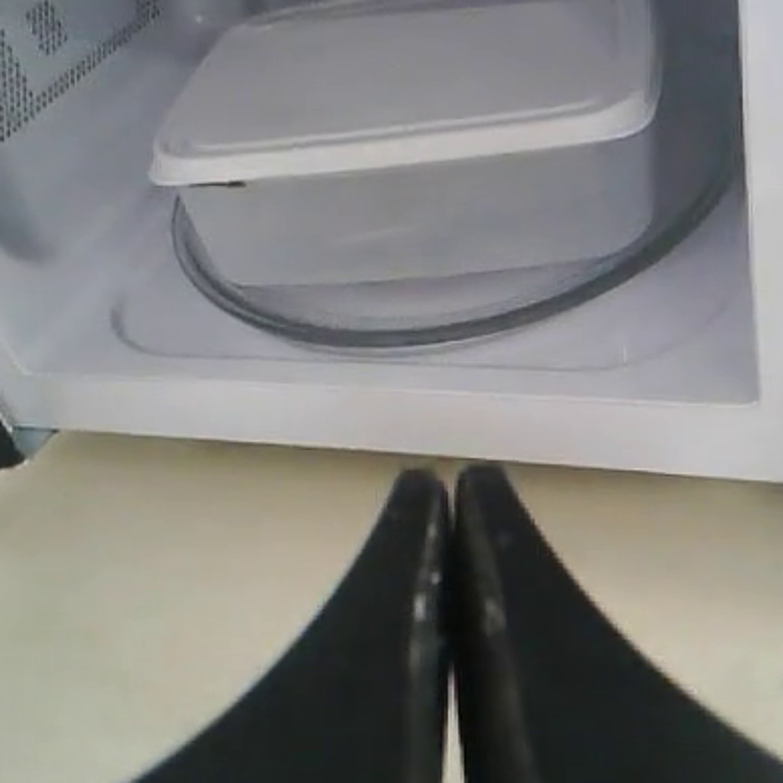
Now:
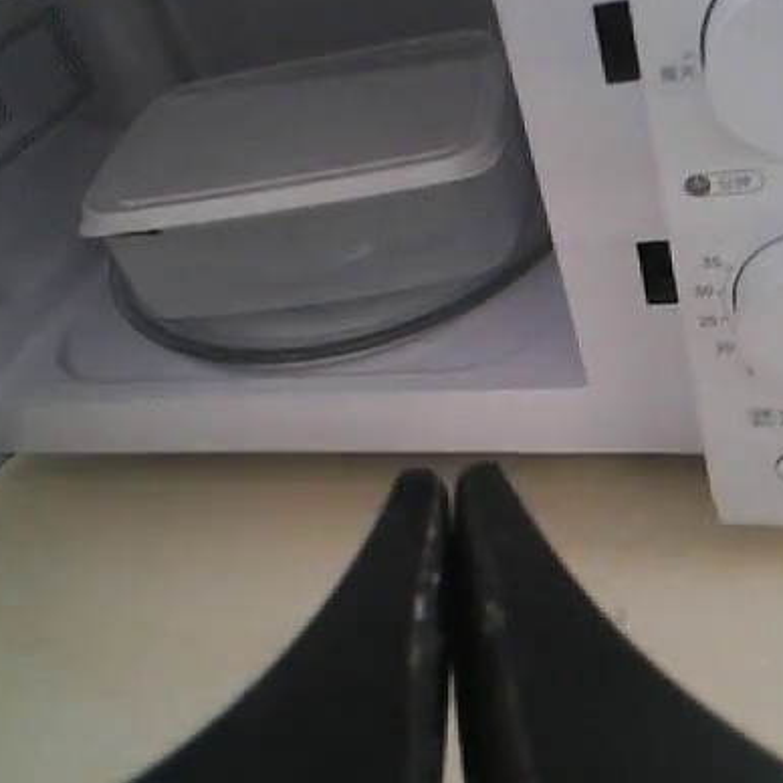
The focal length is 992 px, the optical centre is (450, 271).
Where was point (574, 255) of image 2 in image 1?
[772, 243]
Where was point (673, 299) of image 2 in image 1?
out of view
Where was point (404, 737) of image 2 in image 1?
on the gripper
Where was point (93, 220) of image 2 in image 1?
[166, 166]
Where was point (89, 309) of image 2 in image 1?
[148, 267]
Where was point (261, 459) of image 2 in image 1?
[337, 450]
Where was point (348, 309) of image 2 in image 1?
[451, 287]
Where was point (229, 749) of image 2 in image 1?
on the gripper
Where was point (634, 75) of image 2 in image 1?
out of view
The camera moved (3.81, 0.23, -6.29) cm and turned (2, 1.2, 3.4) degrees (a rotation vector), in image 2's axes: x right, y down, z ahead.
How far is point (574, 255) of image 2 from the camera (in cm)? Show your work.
In image 1: (772, 243)
Lens distortion: small
Corrected for the turn = (772, 243) rotated by (-2, -1.2, -3.4) degrees = (748, 259)
Shift in x = 748 - 574 = 174 px
Pixels from centre = 748 - 450 = 298 px
Depth = (focal length * move right - pixels from centre * move ahead) / shift = (992 * 3.81 - 298 * (-6.29)) / 174 = (3779.52 - (-1874.42)) / 174 = 5653.94 / 174 = 32.5 cm
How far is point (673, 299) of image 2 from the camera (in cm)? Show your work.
In image 1: out of view, so can't triangulate
Depth ~ 32.5 cm
